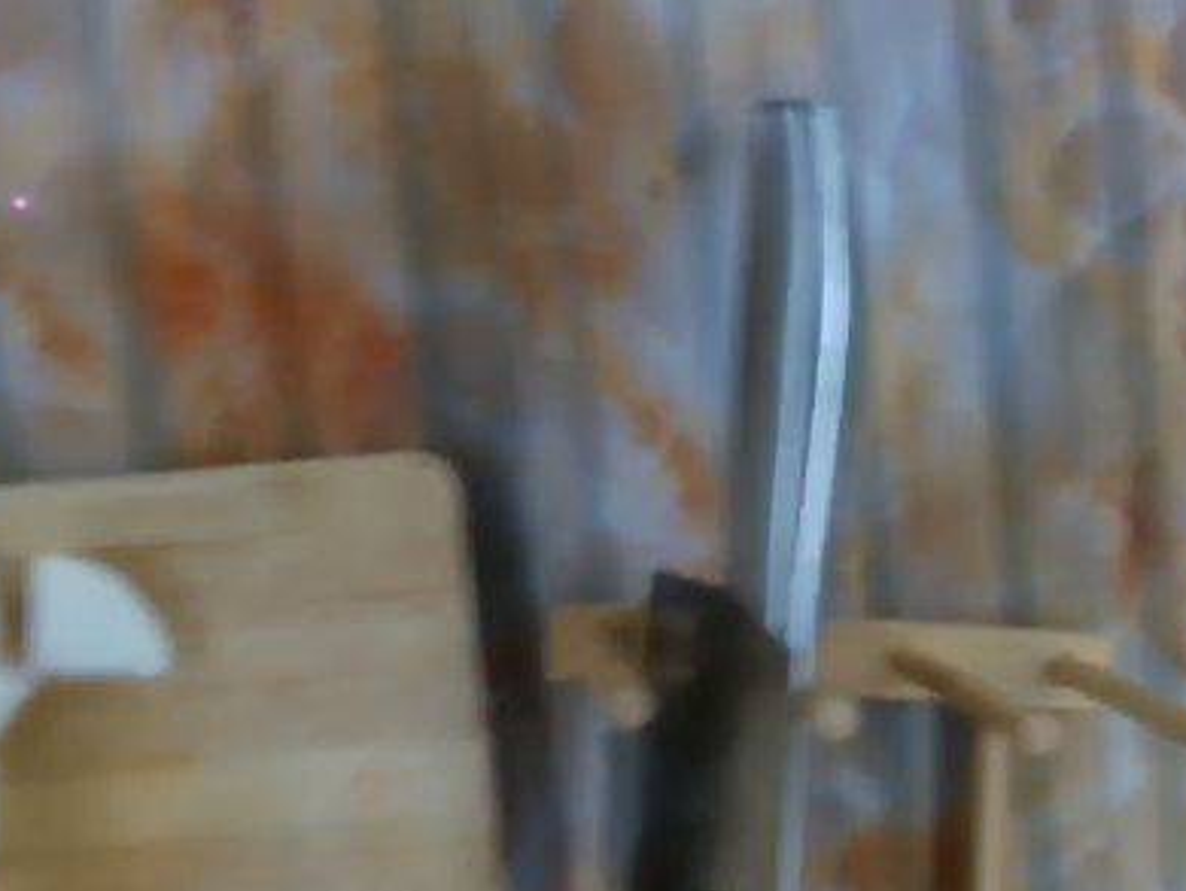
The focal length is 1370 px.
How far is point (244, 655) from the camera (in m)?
0.372
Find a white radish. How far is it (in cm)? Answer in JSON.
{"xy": [95, 630], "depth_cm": 36.0}
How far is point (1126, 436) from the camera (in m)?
0.396
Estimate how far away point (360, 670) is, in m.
0.374
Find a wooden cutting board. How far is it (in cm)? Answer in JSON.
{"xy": [244, 798], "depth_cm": 37.5}
